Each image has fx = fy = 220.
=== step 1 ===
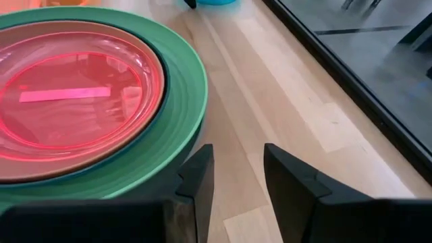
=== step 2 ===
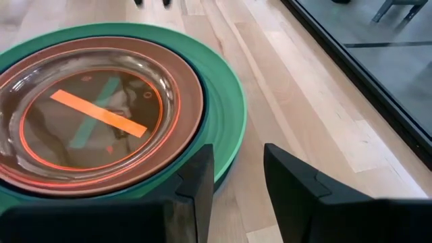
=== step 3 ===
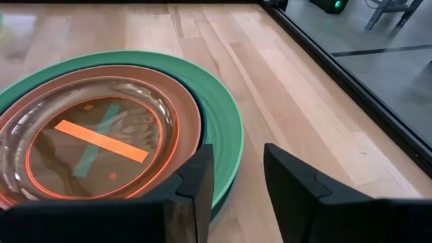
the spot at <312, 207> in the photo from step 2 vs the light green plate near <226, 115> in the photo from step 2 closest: spot at <312, 207> in the photo from step 2
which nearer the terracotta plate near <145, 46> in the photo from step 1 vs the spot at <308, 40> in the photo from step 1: terracotta plate near <145, 46> in the photo from step 1
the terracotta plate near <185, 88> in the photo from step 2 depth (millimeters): 232
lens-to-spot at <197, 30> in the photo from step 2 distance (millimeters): 372
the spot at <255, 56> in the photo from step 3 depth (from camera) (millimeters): 400
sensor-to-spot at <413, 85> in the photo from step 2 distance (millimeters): 2157
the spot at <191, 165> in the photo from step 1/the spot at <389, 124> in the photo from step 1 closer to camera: spot at <191, 165> in the photo from step 1
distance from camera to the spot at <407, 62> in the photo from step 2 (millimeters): 2426
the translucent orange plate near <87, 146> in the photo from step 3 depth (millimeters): 209
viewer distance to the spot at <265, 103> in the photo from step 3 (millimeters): 316
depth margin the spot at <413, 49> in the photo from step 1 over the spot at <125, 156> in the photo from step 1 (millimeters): 2530
